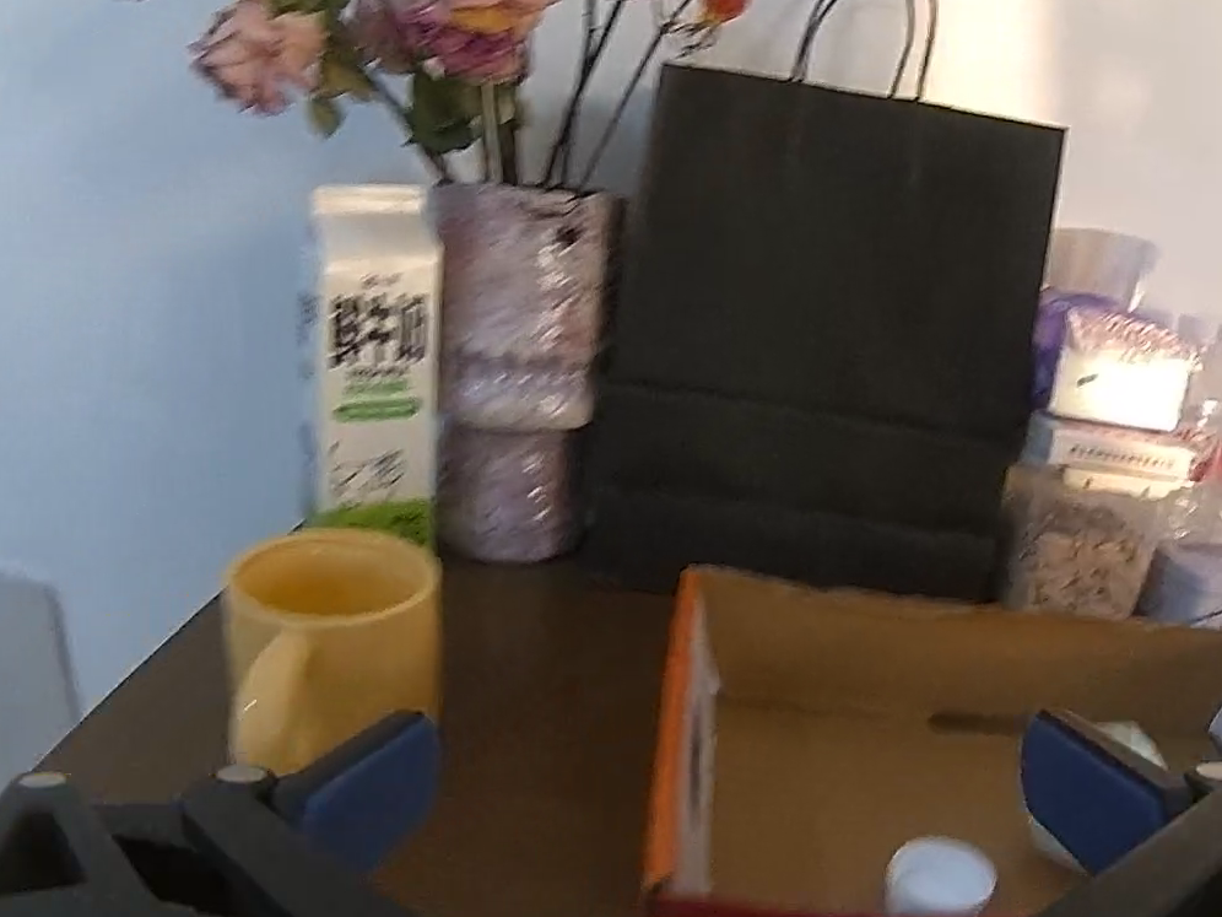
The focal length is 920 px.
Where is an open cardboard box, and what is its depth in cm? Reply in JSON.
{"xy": [961, 669], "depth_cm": 46.2}
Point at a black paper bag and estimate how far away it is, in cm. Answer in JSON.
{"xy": [826, 325], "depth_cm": 55.3}
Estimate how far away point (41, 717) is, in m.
0.771
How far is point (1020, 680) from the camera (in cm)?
46.5
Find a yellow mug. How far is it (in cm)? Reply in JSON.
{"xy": [335, 645], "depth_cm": 33.3}
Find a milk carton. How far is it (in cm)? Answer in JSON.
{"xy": [372, 362], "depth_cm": 50.1}
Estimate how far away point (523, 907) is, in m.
0.306
